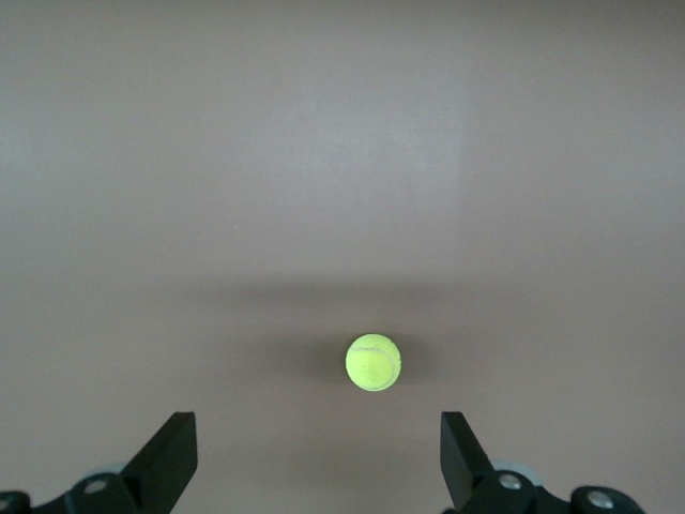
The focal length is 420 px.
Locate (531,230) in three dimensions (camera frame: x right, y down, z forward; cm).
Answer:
(22.2, -3.7, 49.5)

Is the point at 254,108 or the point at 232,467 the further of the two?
the point at 232,467

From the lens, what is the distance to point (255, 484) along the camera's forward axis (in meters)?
0.538

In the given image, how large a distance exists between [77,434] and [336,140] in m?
0.500

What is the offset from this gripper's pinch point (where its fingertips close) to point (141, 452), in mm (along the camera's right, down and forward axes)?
(-49, -6, -44)

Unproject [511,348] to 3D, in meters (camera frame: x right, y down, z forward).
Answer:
(0.205, 0.108, 0.512)

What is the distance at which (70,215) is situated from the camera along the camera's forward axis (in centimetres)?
50.1

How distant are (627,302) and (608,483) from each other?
0.778 feet

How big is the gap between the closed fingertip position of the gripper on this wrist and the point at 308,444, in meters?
0.407

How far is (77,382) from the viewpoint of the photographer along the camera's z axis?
526 mm

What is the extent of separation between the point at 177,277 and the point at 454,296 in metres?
0.340

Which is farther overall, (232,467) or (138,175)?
(232,467)

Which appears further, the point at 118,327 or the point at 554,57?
the point at 118,327

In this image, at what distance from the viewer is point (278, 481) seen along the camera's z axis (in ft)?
1.760

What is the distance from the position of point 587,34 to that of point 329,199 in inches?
13.71

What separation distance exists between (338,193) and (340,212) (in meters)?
0.023

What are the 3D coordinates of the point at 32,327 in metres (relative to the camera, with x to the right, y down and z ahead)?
(-0.395, 0.083, 0.518)

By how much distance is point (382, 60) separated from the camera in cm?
47.4

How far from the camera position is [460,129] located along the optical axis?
48.2 centimetres

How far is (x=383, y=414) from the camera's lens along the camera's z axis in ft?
1.722

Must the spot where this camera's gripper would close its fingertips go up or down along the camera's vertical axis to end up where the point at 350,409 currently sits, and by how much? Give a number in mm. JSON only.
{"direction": "down", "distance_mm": 125}

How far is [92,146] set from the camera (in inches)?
19.32

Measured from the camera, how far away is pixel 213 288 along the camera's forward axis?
1.670 ft

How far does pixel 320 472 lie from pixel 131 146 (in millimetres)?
469

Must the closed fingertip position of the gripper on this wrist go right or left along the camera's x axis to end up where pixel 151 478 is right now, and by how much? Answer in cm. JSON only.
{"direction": "left", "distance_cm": 4.5}
